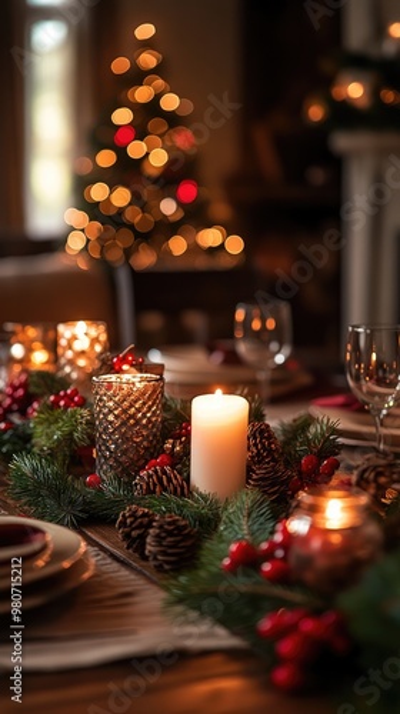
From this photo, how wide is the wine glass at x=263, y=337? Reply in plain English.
Somewhere near 0.08 metres.
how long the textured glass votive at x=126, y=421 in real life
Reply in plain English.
It comes to about 0.11 metres.
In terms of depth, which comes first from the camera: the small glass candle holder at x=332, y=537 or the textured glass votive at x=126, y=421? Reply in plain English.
The small glass candle holder sits closer.
